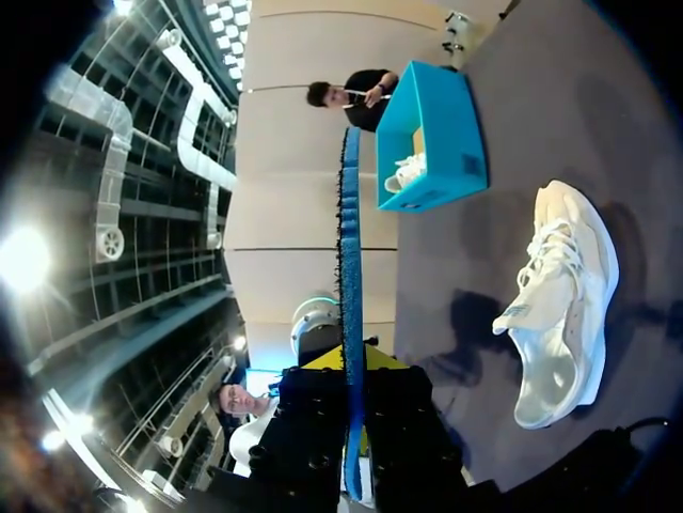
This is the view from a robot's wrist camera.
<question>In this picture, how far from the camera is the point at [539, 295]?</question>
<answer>143 mm</answer>
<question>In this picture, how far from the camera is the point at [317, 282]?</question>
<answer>1791 mm</answer>
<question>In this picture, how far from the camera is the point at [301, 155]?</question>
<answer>1703 mm</answer>
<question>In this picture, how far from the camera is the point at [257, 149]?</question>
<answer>1616 mm</answer>
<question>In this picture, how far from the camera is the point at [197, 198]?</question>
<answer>5263 mm</answer>
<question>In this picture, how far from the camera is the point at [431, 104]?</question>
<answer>341 mm</answer>
